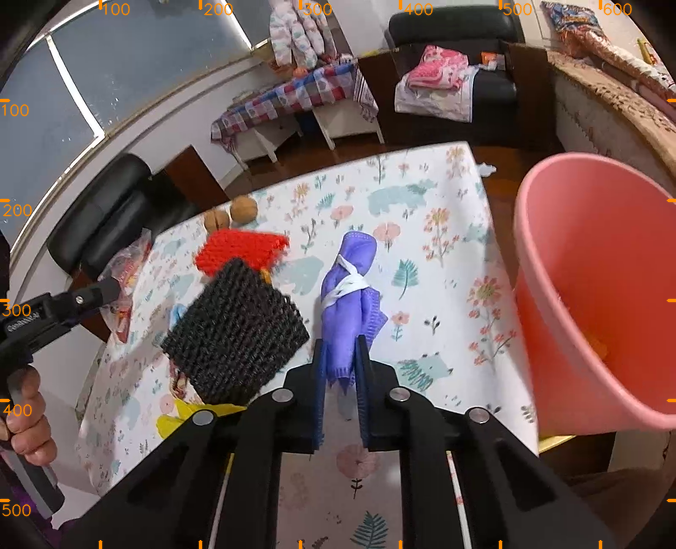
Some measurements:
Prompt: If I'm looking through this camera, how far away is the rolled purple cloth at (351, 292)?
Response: around 5.6 in

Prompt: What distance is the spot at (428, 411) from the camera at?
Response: around 2.7 in

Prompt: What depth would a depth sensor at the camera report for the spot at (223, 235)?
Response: around 9.8 in

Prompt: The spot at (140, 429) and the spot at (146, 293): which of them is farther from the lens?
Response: the spot at (146, 293)

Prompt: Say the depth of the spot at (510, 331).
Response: around 4.7 in

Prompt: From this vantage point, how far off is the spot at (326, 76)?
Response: around 43.2 in

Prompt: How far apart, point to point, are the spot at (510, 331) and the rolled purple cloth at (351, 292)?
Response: around 3.7 in

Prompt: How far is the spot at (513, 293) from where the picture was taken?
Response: around 5.3 in

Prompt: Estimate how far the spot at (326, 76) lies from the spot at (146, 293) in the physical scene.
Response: around 54.2 in

